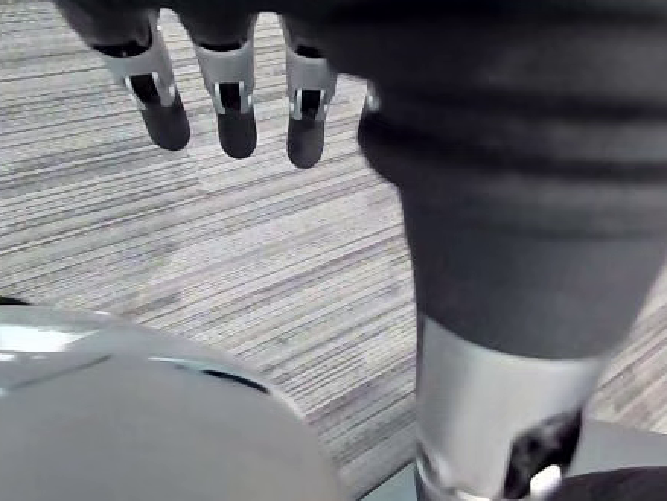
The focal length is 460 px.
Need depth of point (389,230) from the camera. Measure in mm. Looks like 691 mm.
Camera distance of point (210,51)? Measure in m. Its depth is about 0.143 m.
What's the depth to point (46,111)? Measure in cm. The depth is 49.8 cm.
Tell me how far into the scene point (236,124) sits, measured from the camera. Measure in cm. It's about 18.8 cm away.
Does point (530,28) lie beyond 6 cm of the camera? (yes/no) no
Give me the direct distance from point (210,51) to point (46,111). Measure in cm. I get 46.5 cm.
